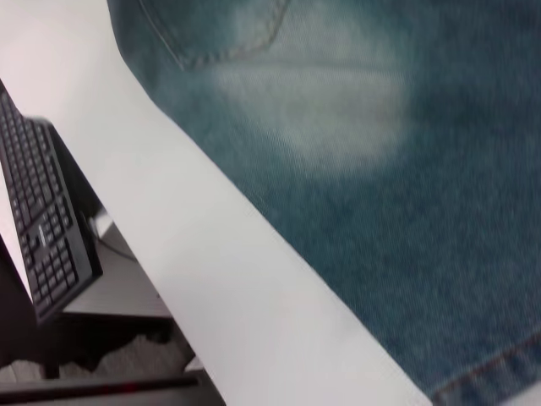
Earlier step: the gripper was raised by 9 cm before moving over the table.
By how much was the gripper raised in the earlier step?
The gripper was raised by 9 cm.
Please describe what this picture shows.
A blue denim garment with a faded patch lies on a white surface, with a black keyboard on another surface to the left.
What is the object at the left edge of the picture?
A black keyboard
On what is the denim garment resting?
A white surface
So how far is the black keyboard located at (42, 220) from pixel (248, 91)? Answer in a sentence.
A straight line from the black keyboard located at (42, 220) to pixel (248, 91) would be 0.556 m long.
